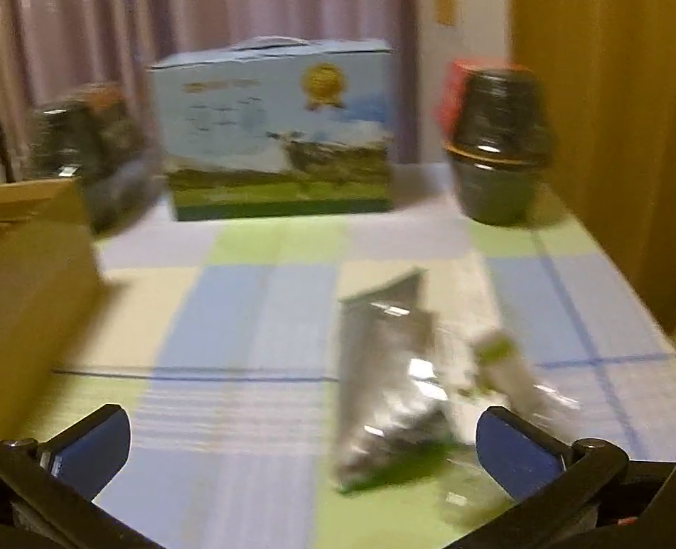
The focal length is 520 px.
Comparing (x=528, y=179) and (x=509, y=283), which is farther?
(x=528, y=179)

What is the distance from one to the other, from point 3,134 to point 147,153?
1.136 meters

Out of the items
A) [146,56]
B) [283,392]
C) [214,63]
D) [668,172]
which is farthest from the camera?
[146,56]

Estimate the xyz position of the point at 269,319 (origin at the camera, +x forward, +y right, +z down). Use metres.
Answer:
(0.474, -0.061, 0.041)

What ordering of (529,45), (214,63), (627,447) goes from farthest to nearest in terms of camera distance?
(529,45)
(214,63)
(627,447)

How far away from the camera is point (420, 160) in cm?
153.1

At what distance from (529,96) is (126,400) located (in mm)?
502

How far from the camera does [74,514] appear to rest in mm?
63

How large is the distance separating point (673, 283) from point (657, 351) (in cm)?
63.8

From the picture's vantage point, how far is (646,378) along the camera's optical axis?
1.230ft

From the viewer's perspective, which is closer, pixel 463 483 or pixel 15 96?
pixel 463 483

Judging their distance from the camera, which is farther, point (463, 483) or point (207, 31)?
point (207, 31)

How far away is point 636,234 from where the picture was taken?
2.800 ft

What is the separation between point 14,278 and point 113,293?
6.51 inches

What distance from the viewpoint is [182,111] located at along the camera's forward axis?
579 mm

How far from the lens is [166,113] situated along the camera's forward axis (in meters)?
0.579

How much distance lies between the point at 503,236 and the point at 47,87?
1.531 metres

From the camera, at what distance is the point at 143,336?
0.457m

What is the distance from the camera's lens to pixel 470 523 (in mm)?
281

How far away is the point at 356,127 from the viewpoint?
0.592 metres

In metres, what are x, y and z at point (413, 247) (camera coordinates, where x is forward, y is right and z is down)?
(0.576, 0.082, -0.029)

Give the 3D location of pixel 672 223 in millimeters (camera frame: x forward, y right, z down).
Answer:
(843, 622, -97)
